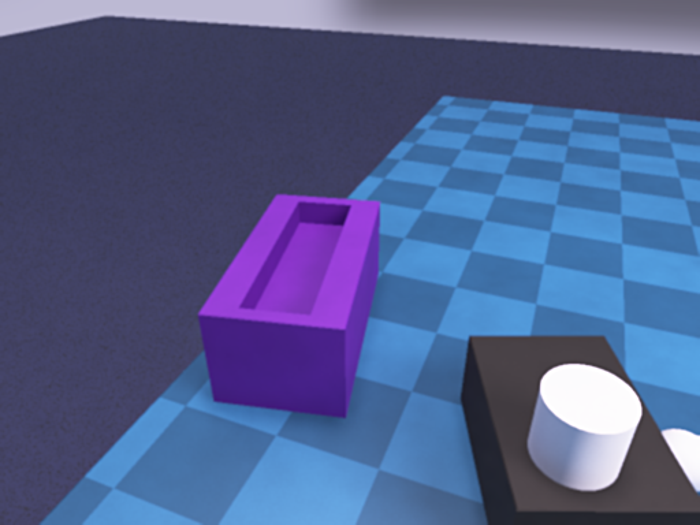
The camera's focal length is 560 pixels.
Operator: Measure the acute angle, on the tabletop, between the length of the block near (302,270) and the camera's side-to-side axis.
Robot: Approx. 81 deg.
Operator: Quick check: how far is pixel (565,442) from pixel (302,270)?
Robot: Approx. 6.3 inches.
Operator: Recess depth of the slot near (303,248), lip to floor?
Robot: Approx. 0.6 inches.
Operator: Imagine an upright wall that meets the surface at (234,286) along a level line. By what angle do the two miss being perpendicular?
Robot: Approx. 0 deg.
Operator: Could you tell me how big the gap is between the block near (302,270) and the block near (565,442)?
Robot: Approx. 2.0 inches.
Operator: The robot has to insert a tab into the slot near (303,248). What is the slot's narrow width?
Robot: Approx. 1.3 inches.
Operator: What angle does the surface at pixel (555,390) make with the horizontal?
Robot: Approx. 0 deg.
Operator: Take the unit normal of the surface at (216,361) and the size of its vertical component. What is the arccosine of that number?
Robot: Approx. 90 deg.
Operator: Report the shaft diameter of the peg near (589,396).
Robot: Approx. 1.2 inches.
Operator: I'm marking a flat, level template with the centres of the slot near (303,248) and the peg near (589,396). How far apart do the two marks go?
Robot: Approx. 6.0 inches.
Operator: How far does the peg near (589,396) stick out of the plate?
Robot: Approx. 1.0 inches.
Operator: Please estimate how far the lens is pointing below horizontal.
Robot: Approx. 32 deg.
